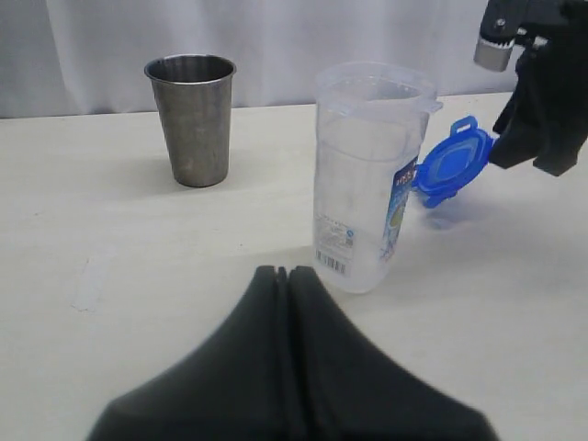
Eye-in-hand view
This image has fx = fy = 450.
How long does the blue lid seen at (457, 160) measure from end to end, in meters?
roughly 0.092 m
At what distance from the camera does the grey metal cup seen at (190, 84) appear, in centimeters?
roughly 41.4 cm
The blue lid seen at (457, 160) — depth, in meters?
roughly 0.406 m
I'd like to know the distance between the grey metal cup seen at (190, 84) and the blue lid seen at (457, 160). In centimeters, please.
roughly 25.1 cm
